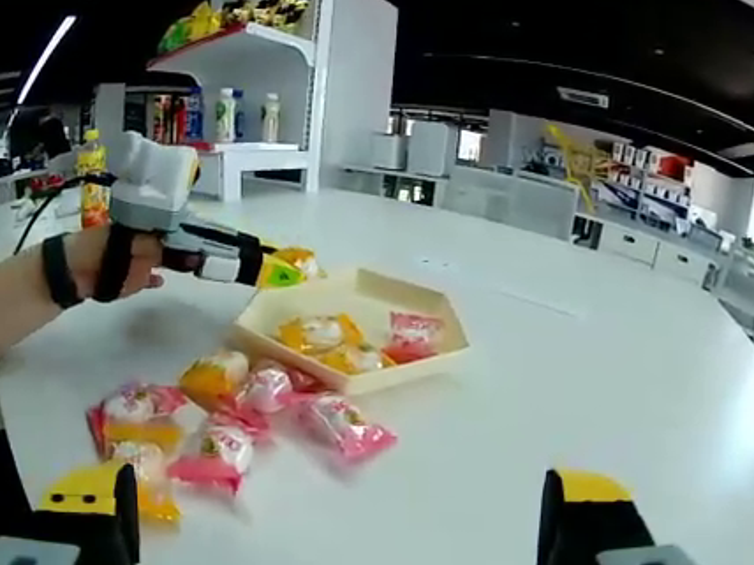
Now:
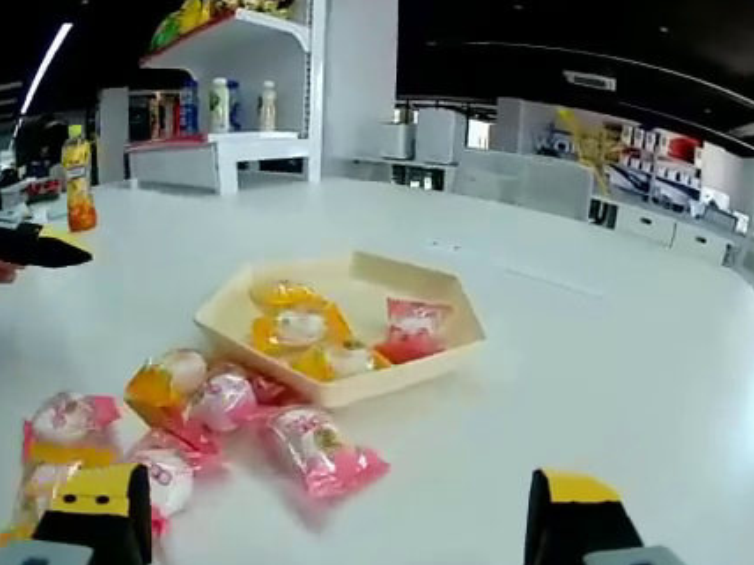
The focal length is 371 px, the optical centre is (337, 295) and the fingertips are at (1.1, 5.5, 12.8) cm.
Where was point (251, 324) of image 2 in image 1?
[279, 329]
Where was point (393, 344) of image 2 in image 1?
[396, 348]
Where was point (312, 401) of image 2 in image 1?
[337, 390]
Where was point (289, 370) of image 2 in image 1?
[320, 365]
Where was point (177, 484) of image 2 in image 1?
[244, 450]
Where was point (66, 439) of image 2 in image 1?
[138, 421]
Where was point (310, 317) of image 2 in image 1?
[330, 325]
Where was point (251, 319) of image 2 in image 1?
[278, 325]
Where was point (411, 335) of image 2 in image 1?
[410, 341]
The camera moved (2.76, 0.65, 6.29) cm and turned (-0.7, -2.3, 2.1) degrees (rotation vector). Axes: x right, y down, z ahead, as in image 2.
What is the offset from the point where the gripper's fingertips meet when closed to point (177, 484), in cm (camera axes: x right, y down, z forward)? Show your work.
Same point in image 1: (244, 450)
Lens distortion: too large to triangulate
Depth by eye ≈ 13.4 cm
Right of the camera ≈ -6.9 cm
Down from the camera ≈ 8.2 cm
Offset = (right, down, depth) − fingertips = (-6.9, 8.2, 13.4) − (1.1, 5.5, 12.8) = (-8.0, 2.7, 0.6) cm
Between the fingers? no
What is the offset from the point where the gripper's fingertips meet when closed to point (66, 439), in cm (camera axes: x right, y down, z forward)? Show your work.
Same point in image 1: (138, 421)
Lens distortion: too large to triangulate
Depth by eye ≈ 14.6 cm
Right of the camera ≈ -14.3 cm
Down from the camera ≈ 7.6 cm
Offset = (right, down, depth) − fingertips = (-14.3, 7.6, 14.6) − (1.1, 5.5, 12.8) = (-15.4, 2.1, 1.8) cm
Between the fingers? no
